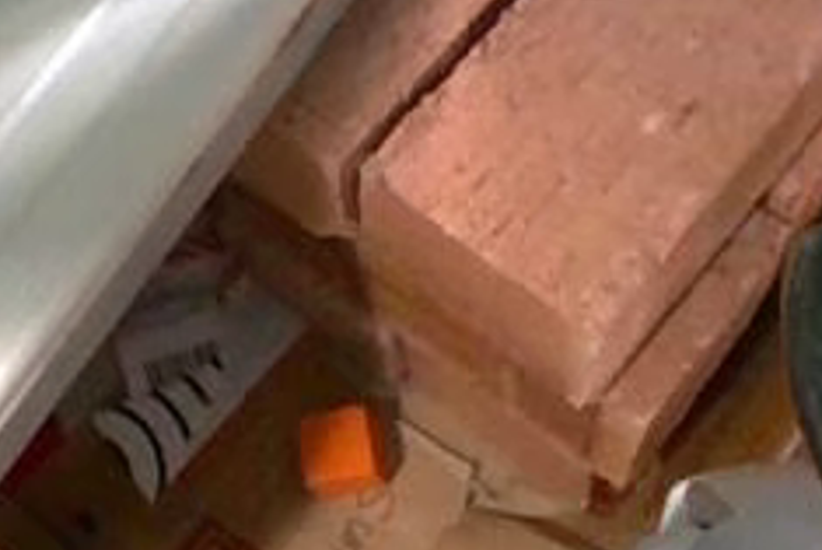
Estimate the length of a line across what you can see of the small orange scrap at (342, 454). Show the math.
True size ≈ 3.6 cm
Endpoints: (330, 413), (355, 497)
Size in pixels = √((355 - 330)² + (497 - 413)²) = 88 px
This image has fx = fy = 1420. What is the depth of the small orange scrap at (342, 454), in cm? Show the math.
Depth = focal length · true size / size in pixels = 1420 · 3.6 / 88 = 58.1 cm
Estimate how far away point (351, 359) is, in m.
0.618
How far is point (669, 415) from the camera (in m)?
0.507
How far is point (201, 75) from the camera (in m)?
0.427
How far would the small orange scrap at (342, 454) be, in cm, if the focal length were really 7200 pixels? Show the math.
Depth = focal length · true size / size in pixels = 7200 · 3.6 / 88 = 294.5 cm
